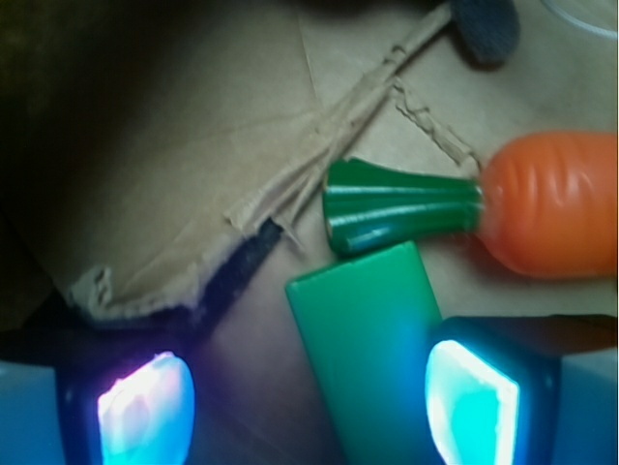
[INFO] lens-to-point (567, 90) distance: 7.7 centimeters
[INFO] depth to point (96, 149): 9.0 centimeters
[INFO] d(point (567, 90), point (336, 365)): 9.3 centimeters
[INFO] point (299, 244) depth: 7.8 centimeters
[INFO] farther from viewpoint point (39, 173) vs point (336, 365): Point (39, 173)
[INFO] point (450, 138) depth from viewpoint: 8.0 centimeters
